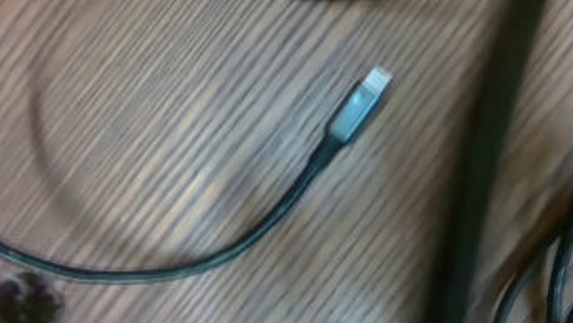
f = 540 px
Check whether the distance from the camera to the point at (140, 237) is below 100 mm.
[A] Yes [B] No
B
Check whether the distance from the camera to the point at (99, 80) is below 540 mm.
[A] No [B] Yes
B
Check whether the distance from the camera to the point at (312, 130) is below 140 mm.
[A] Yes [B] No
B
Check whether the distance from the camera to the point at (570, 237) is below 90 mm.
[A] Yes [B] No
B
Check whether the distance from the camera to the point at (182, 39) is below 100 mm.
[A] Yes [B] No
B
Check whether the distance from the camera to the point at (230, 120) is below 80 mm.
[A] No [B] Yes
A
